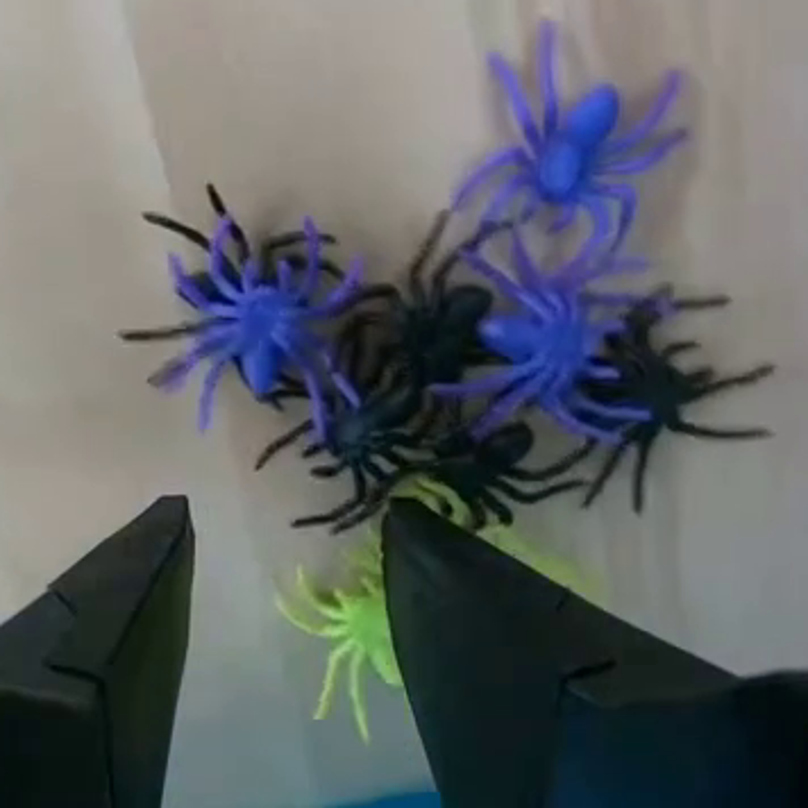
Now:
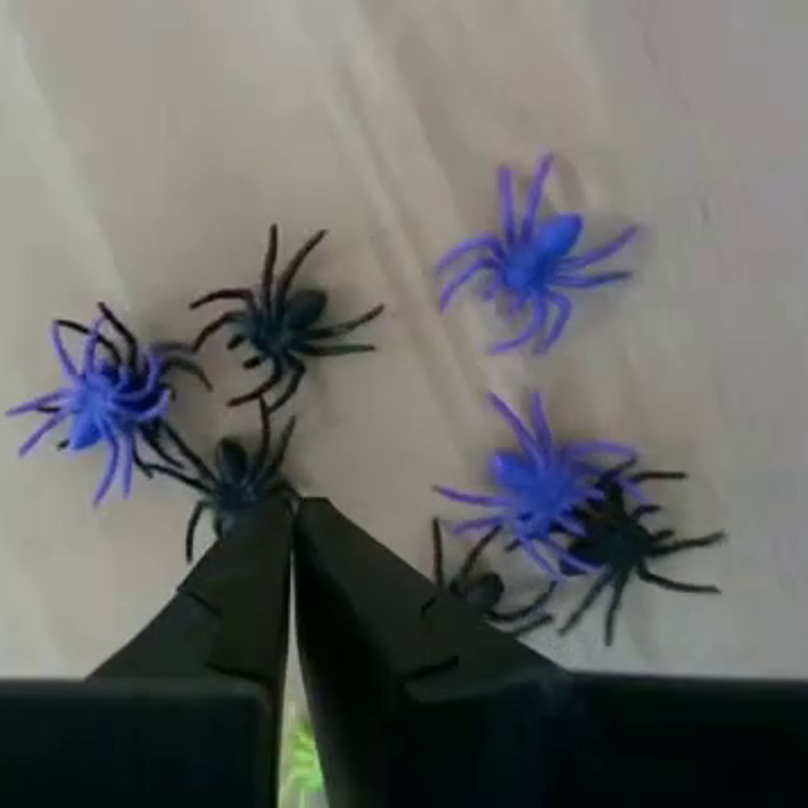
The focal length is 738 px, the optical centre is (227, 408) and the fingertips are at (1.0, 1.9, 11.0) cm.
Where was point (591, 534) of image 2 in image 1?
[624, 376]
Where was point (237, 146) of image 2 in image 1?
out of view
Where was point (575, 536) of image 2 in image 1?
[604, 382]
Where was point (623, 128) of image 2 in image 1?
out of view
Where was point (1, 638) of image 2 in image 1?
out of view
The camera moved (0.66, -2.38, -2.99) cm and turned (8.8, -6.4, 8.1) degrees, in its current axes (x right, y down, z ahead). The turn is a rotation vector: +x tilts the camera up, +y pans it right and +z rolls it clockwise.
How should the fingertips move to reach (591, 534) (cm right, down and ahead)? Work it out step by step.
Same point in image 1: (624, 376)
Lens distortion: small
Without the rotation = (624, 376) rotated by (-8.8, 6.4, -8.1) degrees = (736, 425)
Parallax in x = 736 − 591 = 145 px
Pixels from centre = 736 − 227 = 509 px
Depth = (focal length × move right − pixels from centre × move ahead) / parallax = (738 × 0.66 − 509 × (-2.99)) / 145 = (487.08 − (-1521.91)) / 145 = 2008.99 / 145 = 13.9 cm
Right of the camera = (x − centre x) × depth / focal length = (591 − 227) × 13.9 / 738 = 6.9 cm
Down from the camera = (y − centre y) × depth / focal length = (534 − 408) × 13.9 / 738 = 2.4 cm
From the fingertips = (right, down, depth) − fingertips = (6.9, 2.4, 13.9) − (1.0, 1.9, 11.0) = (5.9, 0.5, 2.9) cm
Between the fingers? no
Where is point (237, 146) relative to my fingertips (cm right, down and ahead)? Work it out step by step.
Same point in image 1: out of view, so can't triangulate
Depth ≈ 13.3 cm
Right of the camera = (x − centre x) × depth / focal length = (237 − 227) × 13.3 / 738 = 0.2 cm
Down from the camera = (y − centre y) × depth / focal length = (146 − 408) × 13.3 / 738 = -4.7 cm
From the fingertips = (right, down, depth) − fingertips = (0.2, -4.7, 13.3) − (1.0, 1.9, 11.0) = (-0.8, -6.6, 2.3) cm
Between the fingers? no
